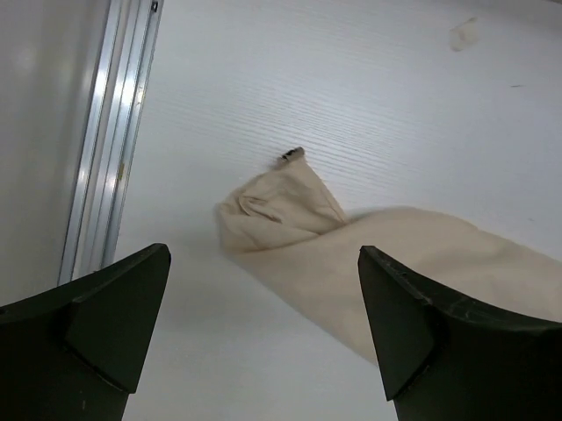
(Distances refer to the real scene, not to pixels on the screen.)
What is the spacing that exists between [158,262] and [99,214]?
198mm

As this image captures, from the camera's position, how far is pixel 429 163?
31.5 cm

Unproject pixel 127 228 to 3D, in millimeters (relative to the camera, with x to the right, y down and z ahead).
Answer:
(-131, 13, 307)

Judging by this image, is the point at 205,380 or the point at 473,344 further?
the point at 205,380

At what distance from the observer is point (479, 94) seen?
12.20 inches

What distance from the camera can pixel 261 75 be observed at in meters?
0.298

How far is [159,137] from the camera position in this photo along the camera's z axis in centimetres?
29.9

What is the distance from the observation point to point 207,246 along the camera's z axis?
1.022 ft

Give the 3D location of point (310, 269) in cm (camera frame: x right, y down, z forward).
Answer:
(3.2, 5.0, 30.9)

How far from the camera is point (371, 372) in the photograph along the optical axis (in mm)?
335

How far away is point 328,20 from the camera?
0.296 metres

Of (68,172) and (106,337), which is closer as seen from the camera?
(106,337)

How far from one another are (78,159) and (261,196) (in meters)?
0.164

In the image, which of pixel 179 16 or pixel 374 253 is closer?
pixel 374 253

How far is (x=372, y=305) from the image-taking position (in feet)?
0.420

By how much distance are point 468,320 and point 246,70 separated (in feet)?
0.912

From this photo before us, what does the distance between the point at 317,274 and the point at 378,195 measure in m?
0.092

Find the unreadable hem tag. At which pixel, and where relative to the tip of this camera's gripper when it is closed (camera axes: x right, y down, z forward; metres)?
(292, 154), offset (0.021, -0.067, 0.147)
